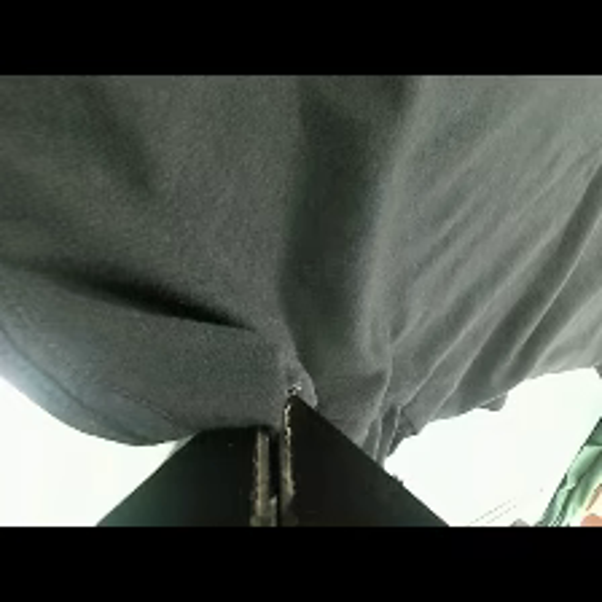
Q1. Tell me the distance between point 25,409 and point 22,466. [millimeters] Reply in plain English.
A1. 17mm

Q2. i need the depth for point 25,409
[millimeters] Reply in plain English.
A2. Approximately 148mm.

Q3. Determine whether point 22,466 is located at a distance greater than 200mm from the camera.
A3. no

